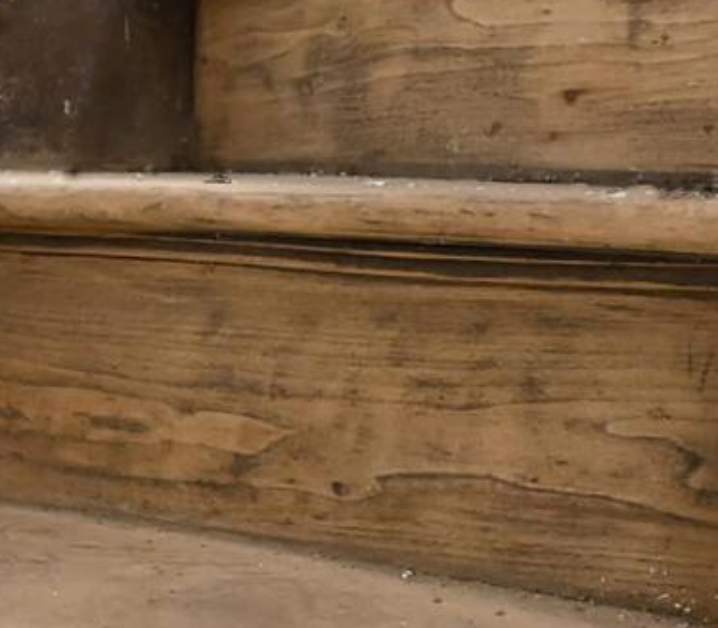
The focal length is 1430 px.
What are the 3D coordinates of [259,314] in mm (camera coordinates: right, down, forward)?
(-64, 1, 915)

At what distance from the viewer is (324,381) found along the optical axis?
0.89 m

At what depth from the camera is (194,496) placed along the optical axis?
95 cm

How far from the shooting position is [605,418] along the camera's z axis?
0.81m

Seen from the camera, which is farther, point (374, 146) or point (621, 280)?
point (374, 146)

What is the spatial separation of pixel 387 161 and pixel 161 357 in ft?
0.85

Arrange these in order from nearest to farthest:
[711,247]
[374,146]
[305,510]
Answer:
[711,247] < [305,510] < [374,146]

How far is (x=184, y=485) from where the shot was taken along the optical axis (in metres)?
0.95

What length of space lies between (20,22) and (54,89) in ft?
0.21

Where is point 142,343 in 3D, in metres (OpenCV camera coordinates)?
(-0.15, 0.02, 0.96)

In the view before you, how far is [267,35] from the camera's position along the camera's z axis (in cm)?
124

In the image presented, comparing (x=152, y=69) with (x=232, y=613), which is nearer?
(x=232, y=613)

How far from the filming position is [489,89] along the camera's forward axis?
3.32 ft

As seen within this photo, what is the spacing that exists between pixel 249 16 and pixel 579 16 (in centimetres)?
40

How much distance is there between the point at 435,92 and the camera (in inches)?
41.6

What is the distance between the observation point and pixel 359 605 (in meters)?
0.82

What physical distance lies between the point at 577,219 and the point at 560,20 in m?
0.23

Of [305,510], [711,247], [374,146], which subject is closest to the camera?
[711,247]

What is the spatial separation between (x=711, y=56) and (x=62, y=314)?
467 mm

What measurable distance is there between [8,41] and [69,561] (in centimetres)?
50

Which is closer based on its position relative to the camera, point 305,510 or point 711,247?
point 711,247

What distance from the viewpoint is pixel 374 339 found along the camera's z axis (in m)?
0.87

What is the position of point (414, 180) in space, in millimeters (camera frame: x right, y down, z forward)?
(37, -90, 972)
